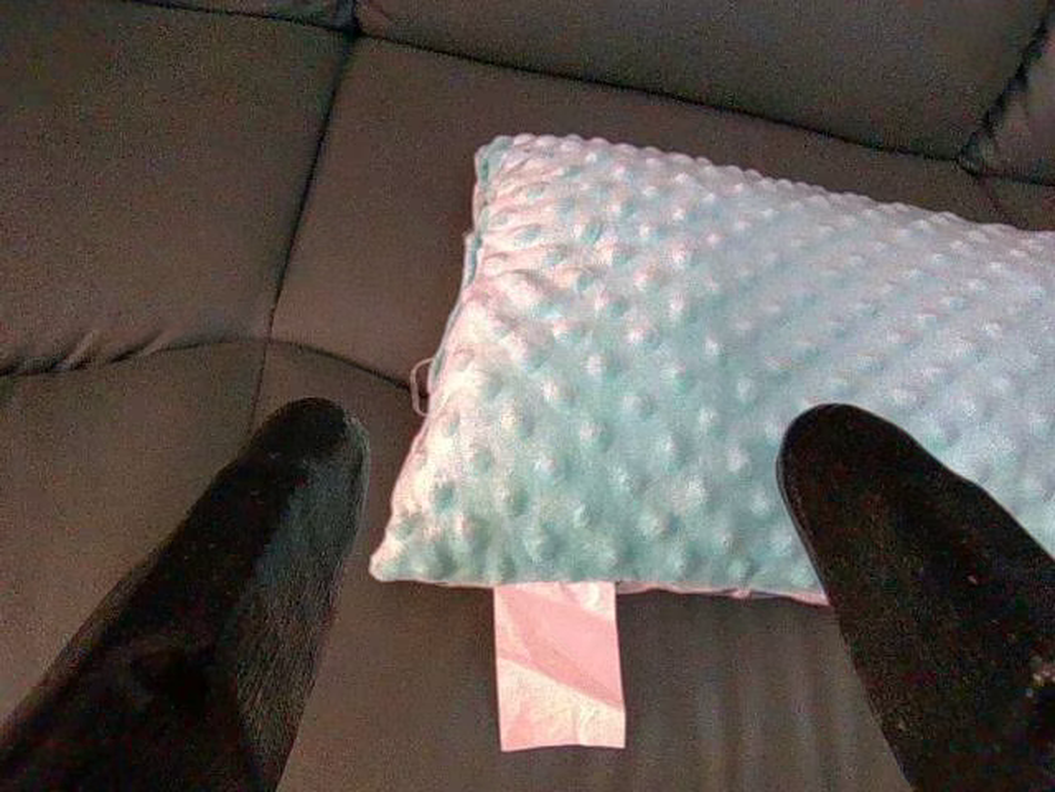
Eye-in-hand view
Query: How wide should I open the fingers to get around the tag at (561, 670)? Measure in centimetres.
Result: 4.6 cm
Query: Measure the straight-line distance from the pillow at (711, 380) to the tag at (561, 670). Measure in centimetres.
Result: I get 12.0 cm.
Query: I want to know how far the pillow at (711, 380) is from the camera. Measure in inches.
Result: Maybe 9.8 in.
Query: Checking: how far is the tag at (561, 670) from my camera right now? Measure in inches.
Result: 9.5 in.
